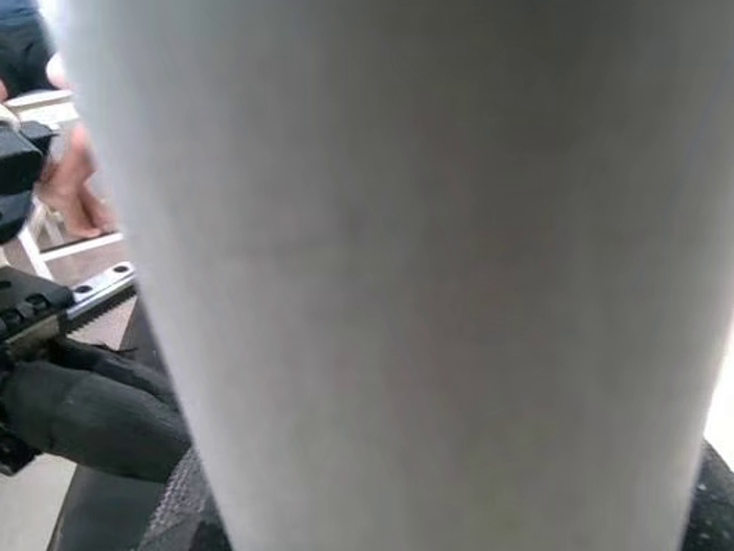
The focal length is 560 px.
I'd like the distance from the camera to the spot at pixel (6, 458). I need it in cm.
Roughly 17.5 centimetres from the viewpoint.
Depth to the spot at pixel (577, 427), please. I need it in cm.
Estimated at 4.9 centimetres.
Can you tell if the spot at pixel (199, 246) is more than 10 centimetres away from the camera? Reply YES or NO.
NO
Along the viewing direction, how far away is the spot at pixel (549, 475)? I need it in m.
Depth: 0.051 metres.
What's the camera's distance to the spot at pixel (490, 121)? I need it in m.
Somewhere near 0.038 metres.
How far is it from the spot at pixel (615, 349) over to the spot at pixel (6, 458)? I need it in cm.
19.0 centimetres or so.
